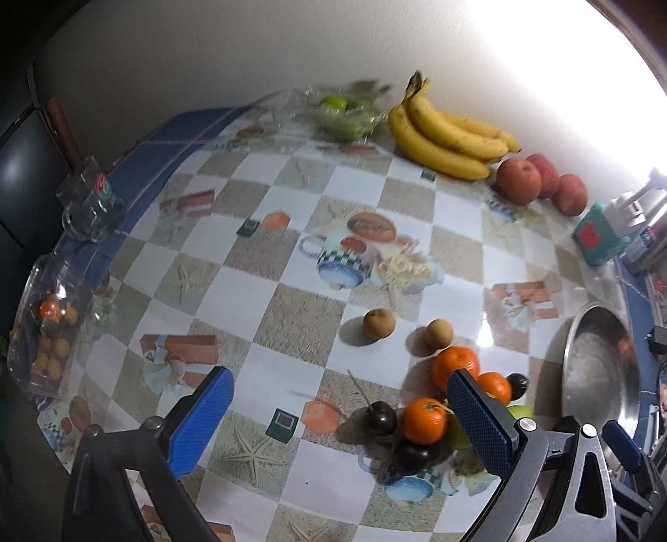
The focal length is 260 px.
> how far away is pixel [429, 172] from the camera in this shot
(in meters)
0.316 meters
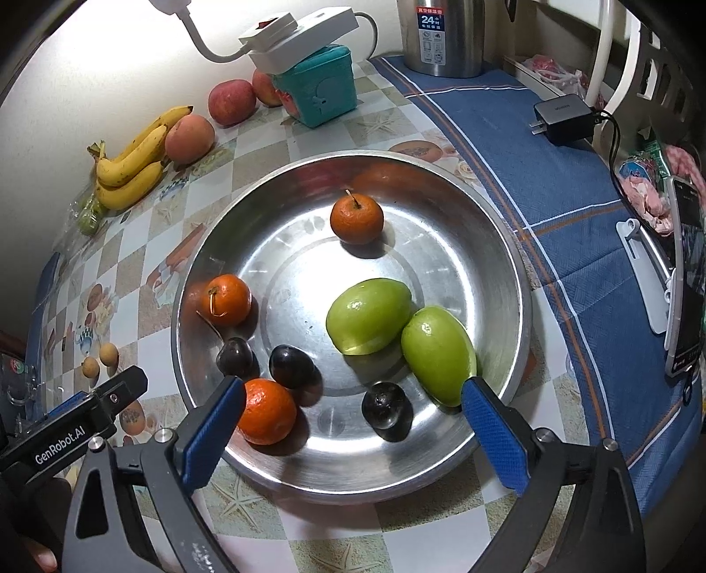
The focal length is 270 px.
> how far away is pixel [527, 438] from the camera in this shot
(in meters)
0.063 meters
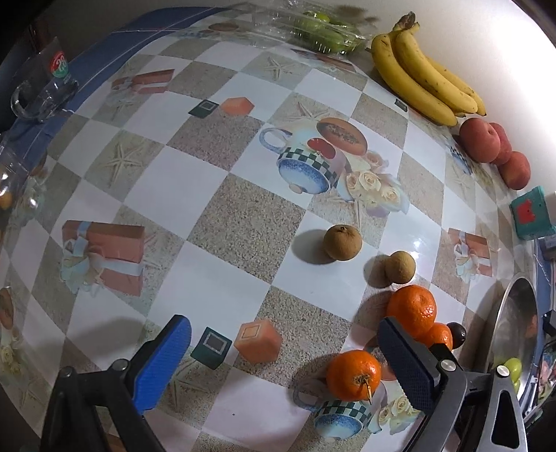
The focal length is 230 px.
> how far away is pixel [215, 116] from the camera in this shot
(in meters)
0.187 meters
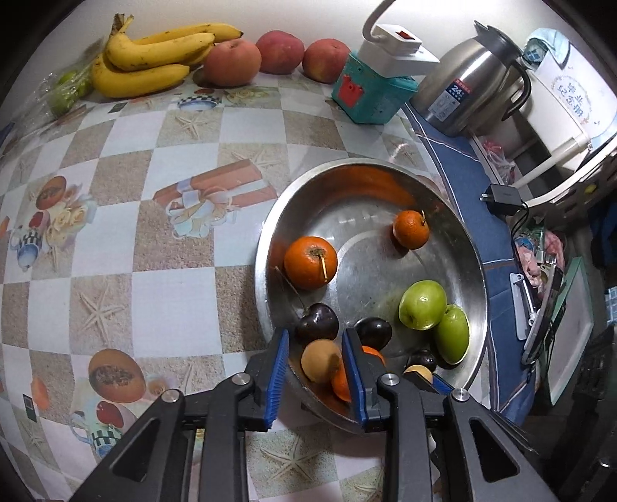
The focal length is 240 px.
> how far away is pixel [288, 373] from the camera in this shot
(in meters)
0.126 meters
